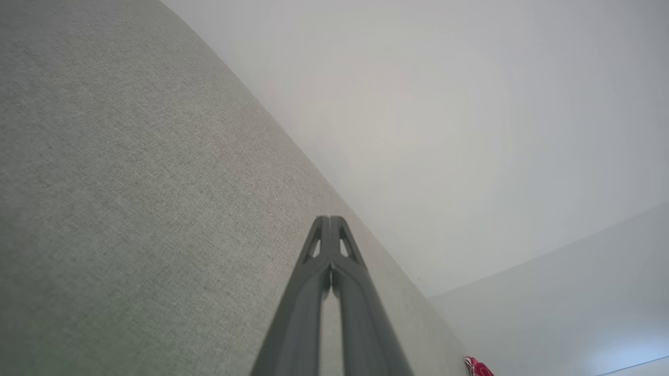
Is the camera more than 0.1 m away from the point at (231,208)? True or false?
true
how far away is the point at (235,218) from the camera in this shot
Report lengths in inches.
roughly 8.8 in
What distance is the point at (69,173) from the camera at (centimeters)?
roughly 14.7 cm
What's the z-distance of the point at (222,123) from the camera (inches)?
roughly 11.2 in
